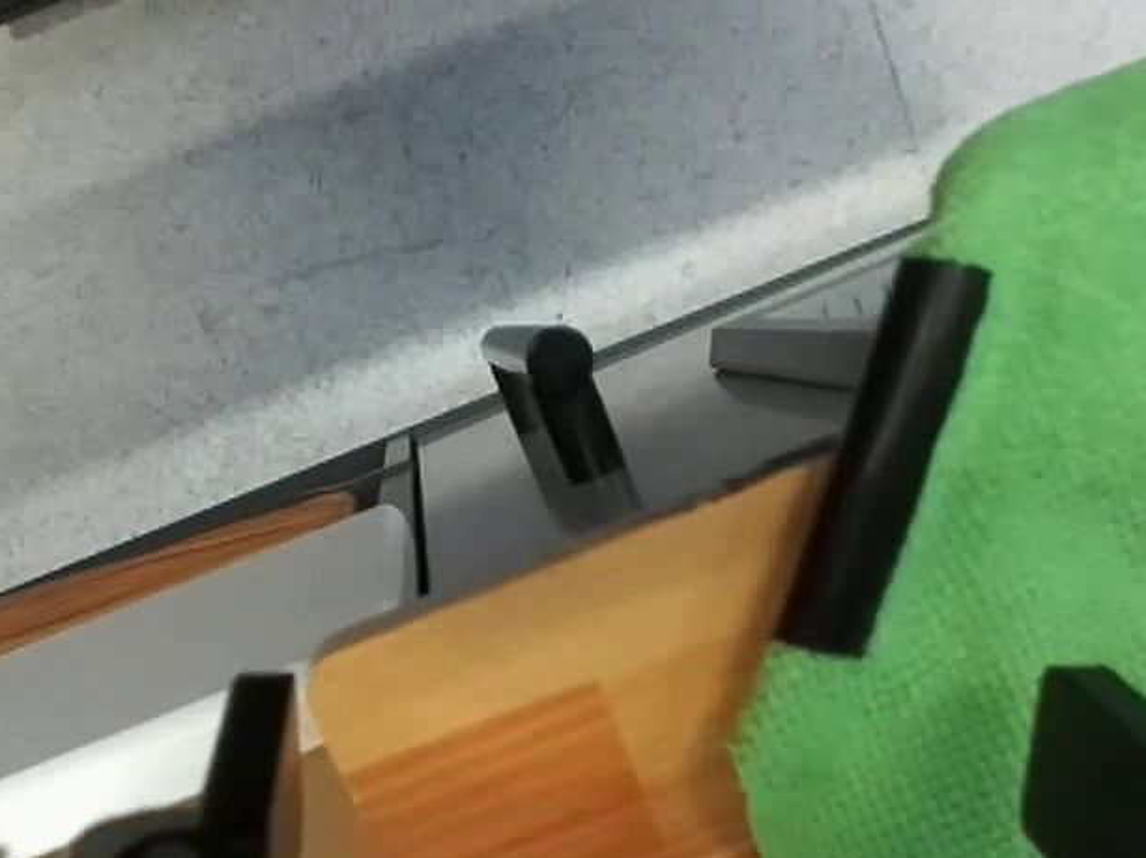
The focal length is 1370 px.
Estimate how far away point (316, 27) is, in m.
0.715
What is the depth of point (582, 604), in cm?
18.1
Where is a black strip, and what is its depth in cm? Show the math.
Pixel: (937, 290)
Opposite edges: (820, 652), (948, 263)
Apparent size = √((948 - 820)² + (652 - 263)²) = 410 px
Actual size ≈ 4.7 cm
Depth = focal length · actual size / apparent size = 1370 · 4.7 / 410 = 15.7 cm
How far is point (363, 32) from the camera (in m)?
0.715
